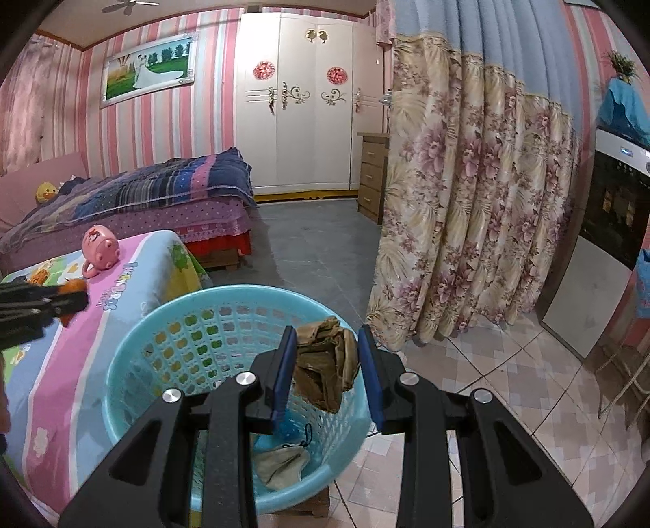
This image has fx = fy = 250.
- Which is closest to the camera between the surface at (121, 363) and the surface at (201, 370)?
- The nearer one is the surface at (121, 363).
- Judging from the image, how far is the surface at (248, 58) from the surface at (176, 337)? Give it in centimetres.
- It's about 261.3 cm.
- What's the extra depth of the surface at (248, 58) beyond the surface at (431, 154)? Give it in centimetres.
- Around 123.4 cm deeper.
- Depth reading at the surface at (357, 267)? Give it in centimetres.
- Estimated at 137.9 cm.
- So how far away from us is the surface at (176, 337) in this picture? Give it in centimetres.
- Roughly 25.6 cm from the viewpoint.
